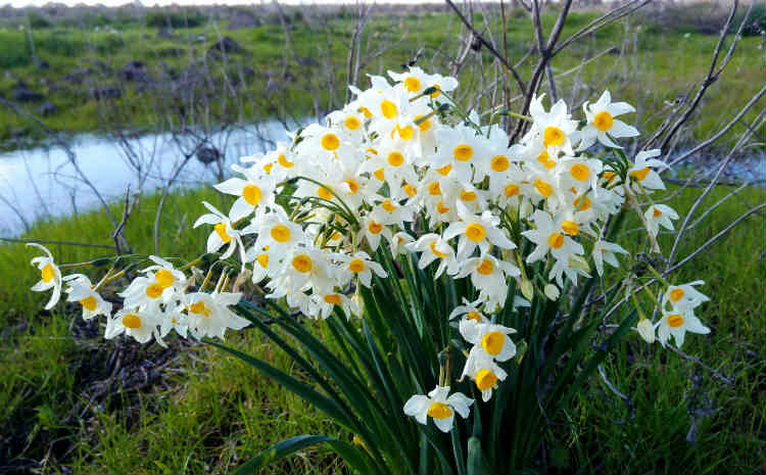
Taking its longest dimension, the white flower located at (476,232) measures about 4 cm.
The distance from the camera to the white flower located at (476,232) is 40 cm.
